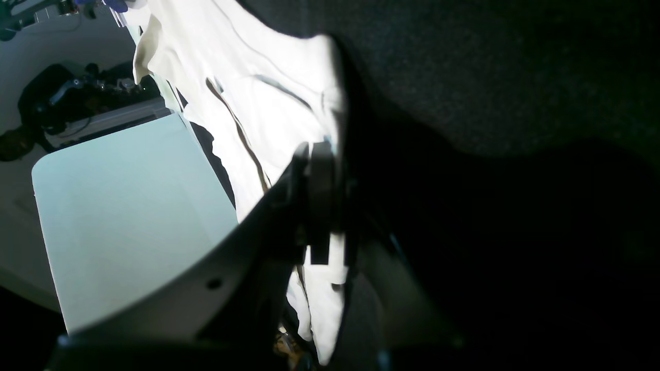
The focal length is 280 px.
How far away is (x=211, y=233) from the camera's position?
0.740m

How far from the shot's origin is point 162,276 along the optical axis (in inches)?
26.38
